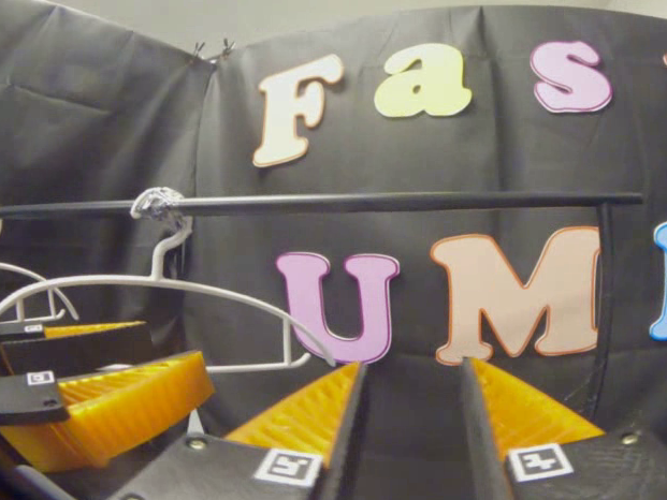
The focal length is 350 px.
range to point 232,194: 888 mm
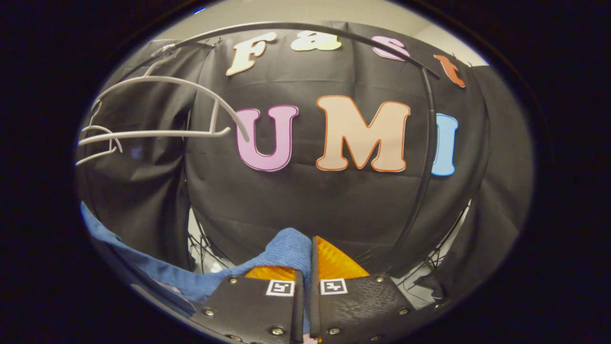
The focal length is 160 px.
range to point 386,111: 440 mm
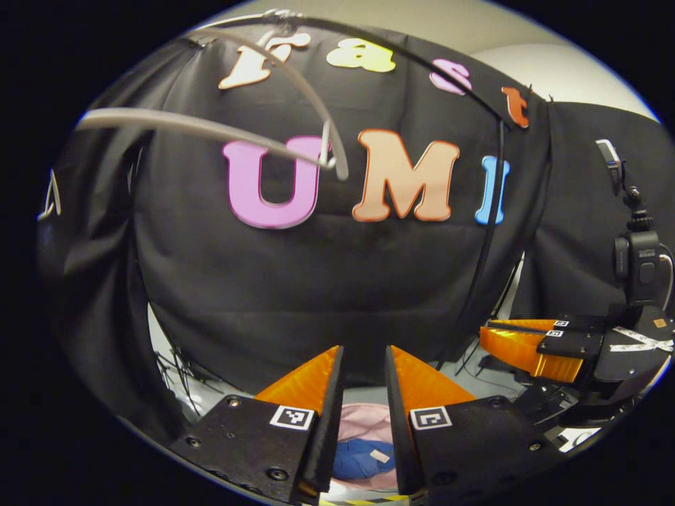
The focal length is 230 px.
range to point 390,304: 750 mm
